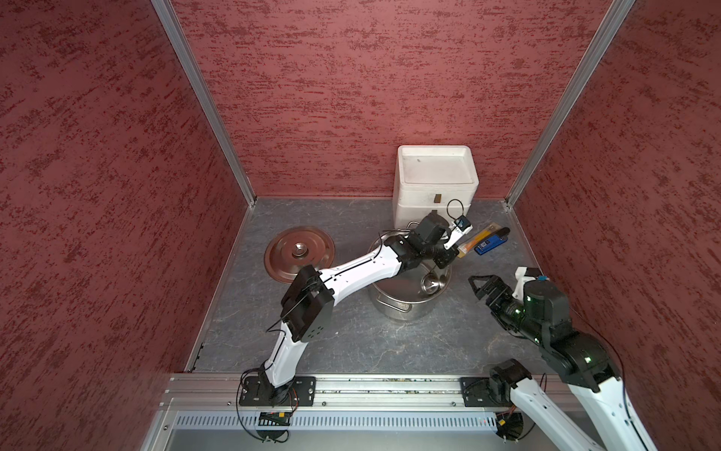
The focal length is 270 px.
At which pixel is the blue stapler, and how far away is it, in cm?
(501, 236), 106.2 cm
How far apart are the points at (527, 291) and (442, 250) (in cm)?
24.2
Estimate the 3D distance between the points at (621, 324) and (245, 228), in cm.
131.8
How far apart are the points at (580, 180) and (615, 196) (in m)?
0.139
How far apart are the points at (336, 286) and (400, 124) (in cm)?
69.5
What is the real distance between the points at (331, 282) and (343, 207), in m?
0.715
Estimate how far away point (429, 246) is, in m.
0.684
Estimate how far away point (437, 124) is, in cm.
98.9
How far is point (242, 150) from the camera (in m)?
1.080
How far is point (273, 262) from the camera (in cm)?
102.3
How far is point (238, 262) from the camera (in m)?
1.032
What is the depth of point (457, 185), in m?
0.934
